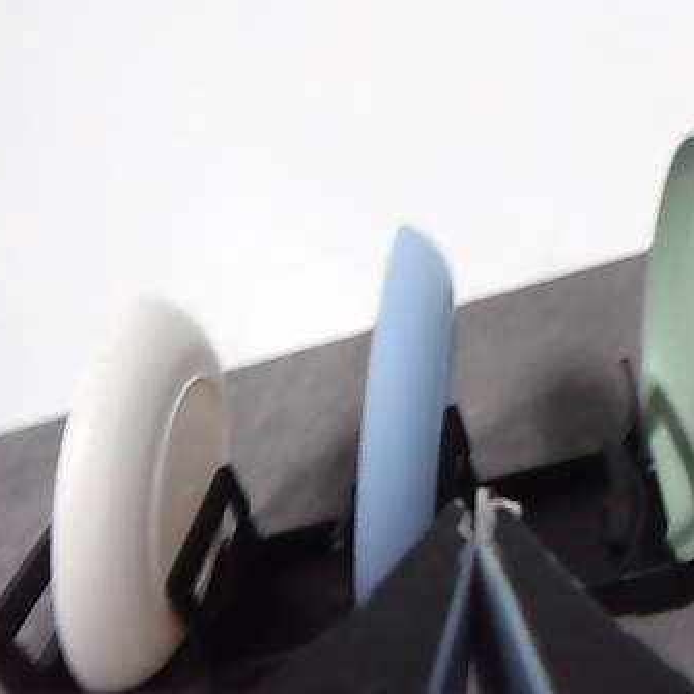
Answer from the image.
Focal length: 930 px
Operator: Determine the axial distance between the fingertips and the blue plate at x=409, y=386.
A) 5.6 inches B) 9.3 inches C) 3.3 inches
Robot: B)
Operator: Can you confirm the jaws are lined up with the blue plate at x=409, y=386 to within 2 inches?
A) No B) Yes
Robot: A)
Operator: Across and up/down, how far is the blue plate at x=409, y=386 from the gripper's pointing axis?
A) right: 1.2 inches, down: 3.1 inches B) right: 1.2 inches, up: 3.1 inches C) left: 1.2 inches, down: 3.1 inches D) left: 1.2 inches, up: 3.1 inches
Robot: C)
